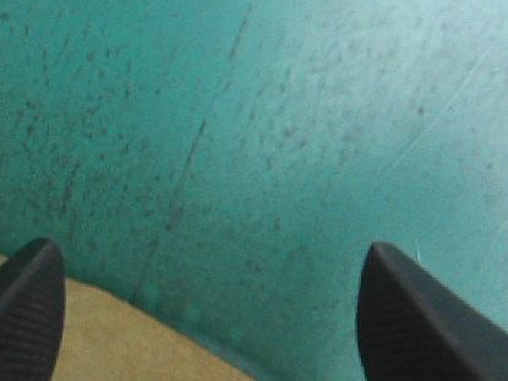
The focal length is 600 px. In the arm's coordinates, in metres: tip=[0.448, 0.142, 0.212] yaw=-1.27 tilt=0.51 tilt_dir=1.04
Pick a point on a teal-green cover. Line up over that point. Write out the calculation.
Teal-green cover: pixel (214, 74)
Where the gripper would land: (320, 209)
Offset right in the picture: about -0.047 m
Offset up in the picture: about 0.055 m
Picture right, in the arm's axes = (cos(yaw), sin(yaw)) = (cos(-1.27), sin(-1.27)) = (0.296, -0.955)
Picture up, in the arm's axes = (-sin(yaw), cos(yaw)) = (0.955, 0.296)
Move = offset right * picture right + offset up * picture up = -0.047 * (0.296, -0.955) + 0.055 * (0.955, 0.296) = (0.039, 0.061) m
New position = tip + move = (0.448, 0.142) + (0.039, 0.061) = (0.487, 0.203) m
Length of the move = sqrt(0.039^2 + 0.061^2) = 0.072 m
Lined up before the move (within 0.02 m)? 0.072 >= 0.02, so no
